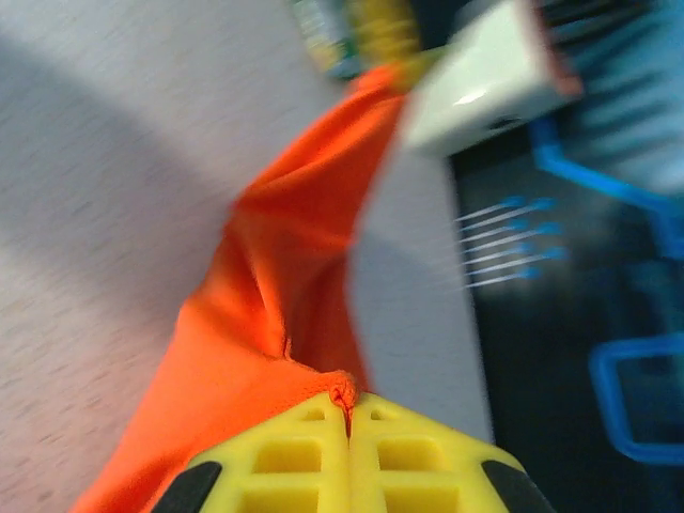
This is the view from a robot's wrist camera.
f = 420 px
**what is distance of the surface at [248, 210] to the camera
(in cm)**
34.5 cm or so.

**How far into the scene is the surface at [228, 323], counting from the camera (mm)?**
I'd estimate 306 mm.

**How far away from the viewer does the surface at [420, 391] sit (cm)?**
I'd say 48.9 cm.

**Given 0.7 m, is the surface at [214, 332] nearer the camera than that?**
yes

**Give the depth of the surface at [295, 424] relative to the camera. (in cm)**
The depth is 7.5 cm.

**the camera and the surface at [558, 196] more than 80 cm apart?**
no

